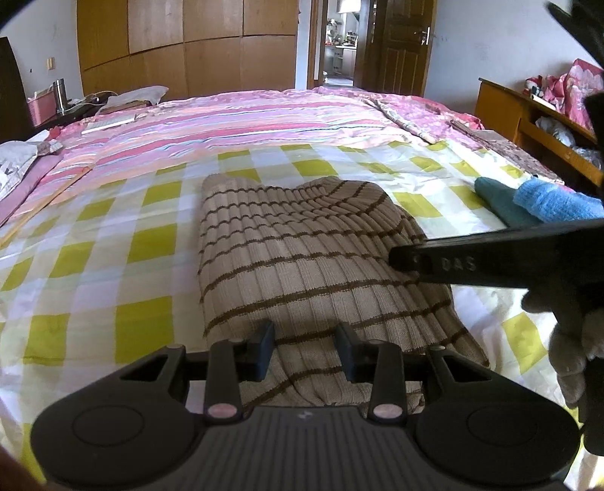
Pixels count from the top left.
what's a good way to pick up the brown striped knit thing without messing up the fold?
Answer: support it from underneath
If I drew a straight line from the point at (235, 190) to the pink striped quilt at (234, 128), how long would it be in mm? Leave out the unit.
Answer: 382
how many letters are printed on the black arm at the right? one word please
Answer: three
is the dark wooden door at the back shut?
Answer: no, it's standing open.
What depth would a depth sensor at the camera report for the point at (206, 42) in mm? Leave out the unit.
Answer: 1451
How far is the pink striped quilt at (234, 128) from me, looking through this camera in mm? Leave out the unit.
Answer: 575
camera to the point at (483, 280) longer than camera to the point at (235, 190)? Return a boolean.
Answer: False
